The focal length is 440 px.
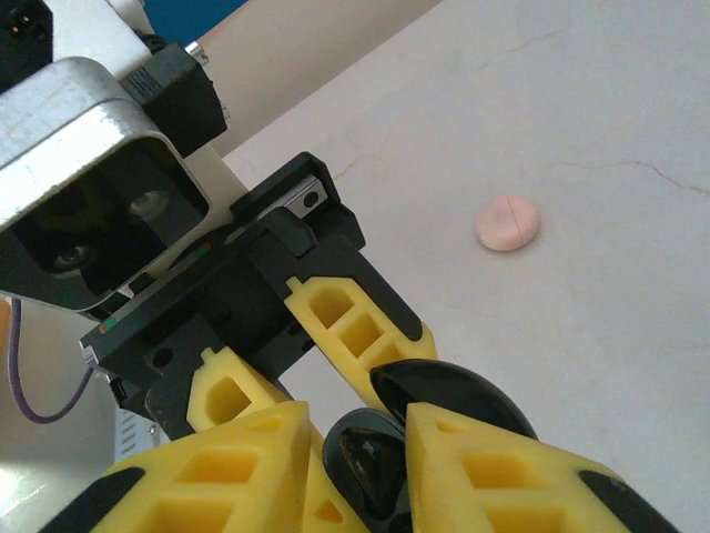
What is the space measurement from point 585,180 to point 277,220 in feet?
1.026

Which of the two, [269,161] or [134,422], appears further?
[269,161]

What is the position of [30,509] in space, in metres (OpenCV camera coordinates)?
(-0.331, 0.252, 0.445)

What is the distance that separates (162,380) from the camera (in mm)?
116

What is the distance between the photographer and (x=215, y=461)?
71mm

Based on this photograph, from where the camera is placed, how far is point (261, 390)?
0.112m

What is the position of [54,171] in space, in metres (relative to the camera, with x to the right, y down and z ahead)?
(-0.049, -0.015, 0.071)

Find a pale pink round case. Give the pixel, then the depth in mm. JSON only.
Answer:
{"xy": [508, 222], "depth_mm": 344}

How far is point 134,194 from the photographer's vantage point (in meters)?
0.087

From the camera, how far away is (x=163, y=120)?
0.301 feet

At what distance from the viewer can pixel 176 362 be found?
11.8 cm

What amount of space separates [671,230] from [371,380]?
11.74 inches

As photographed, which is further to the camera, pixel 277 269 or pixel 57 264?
pixel 277 269

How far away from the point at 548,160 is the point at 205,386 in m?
0.364

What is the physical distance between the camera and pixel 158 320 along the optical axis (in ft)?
0.412

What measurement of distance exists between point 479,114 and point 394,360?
0.401m

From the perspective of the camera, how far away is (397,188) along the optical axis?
1.474 feet

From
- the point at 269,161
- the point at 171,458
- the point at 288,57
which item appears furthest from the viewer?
the point at 288,57
